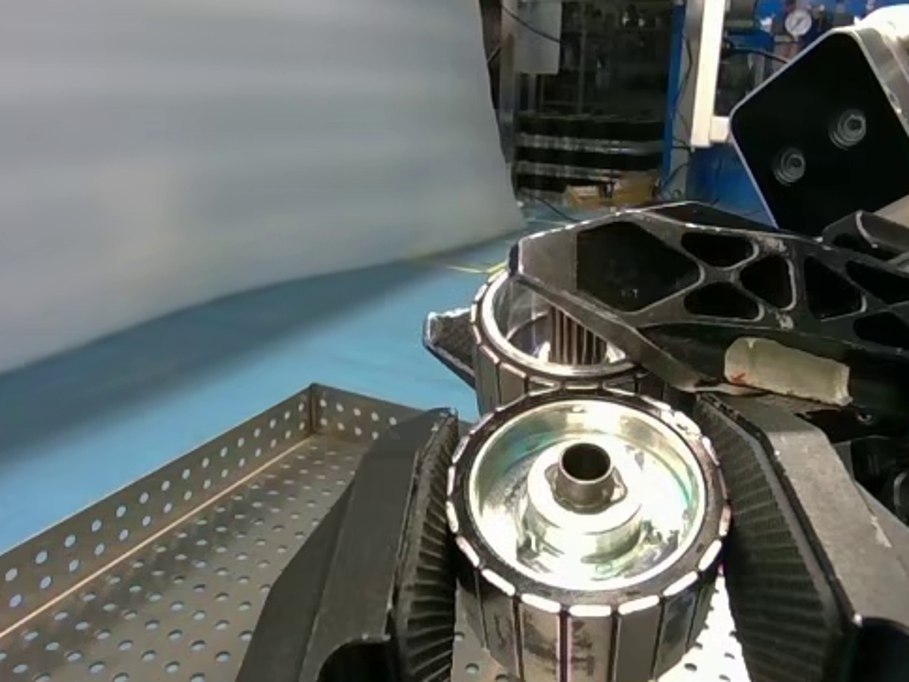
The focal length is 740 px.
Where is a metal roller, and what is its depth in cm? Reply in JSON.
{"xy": [586, 502], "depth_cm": 8.3}
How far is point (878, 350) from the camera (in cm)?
10.6
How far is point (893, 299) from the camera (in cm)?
11.5
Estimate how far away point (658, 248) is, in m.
0.104
